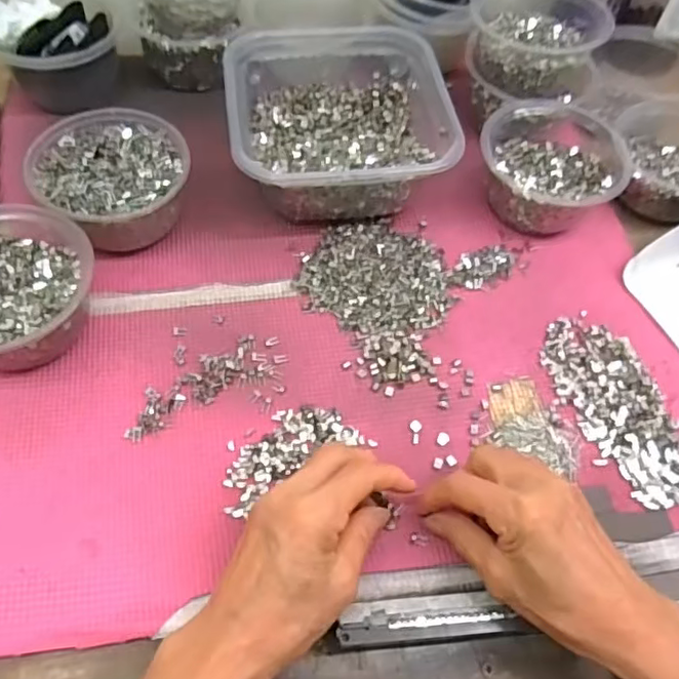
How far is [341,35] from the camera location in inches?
20.68

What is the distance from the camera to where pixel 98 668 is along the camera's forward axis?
1.123 feet

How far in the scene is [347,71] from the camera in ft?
2.039

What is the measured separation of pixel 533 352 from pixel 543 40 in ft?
0.892

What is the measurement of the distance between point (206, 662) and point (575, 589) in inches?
7.04

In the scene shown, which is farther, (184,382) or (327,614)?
(184,382)

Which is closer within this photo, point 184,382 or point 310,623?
point 310,623

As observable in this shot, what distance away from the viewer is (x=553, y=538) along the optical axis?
30.4cm

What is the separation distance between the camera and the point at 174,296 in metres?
0.459

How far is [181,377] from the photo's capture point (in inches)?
16.65

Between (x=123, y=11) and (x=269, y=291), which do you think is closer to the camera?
(x=269, y=291)

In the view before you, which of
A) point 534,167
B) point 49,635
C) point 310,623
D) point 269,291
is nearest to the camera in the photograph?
point 310,623

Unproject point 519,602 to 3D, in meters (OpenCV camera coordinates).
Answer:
(0.093, 0.135, 0.315)

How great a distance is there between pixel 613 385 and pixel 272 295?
257mm

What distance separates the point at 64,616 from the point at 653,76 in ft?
2.314

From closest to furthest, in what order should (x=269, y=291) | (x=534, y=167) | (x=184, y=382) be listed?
(x=184, y=382), (x=269, y=291), (x=534, y=167)

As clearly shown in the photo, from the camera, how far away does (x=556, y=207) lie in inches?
18.56

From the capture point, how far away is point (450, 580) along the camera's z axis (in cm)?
36.6

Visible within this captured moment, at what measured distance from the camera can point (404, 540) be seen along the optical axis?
0.377m

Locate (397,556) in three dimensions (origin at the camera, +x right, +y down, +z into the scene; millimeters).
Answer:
(35, 132, 373)

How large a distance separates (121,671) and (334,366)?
0.224 m

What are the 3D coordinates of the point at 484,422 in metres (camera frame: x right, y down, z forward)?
(0.100, 0.057, 0.421)

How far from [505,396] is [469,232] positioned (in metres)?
0.152
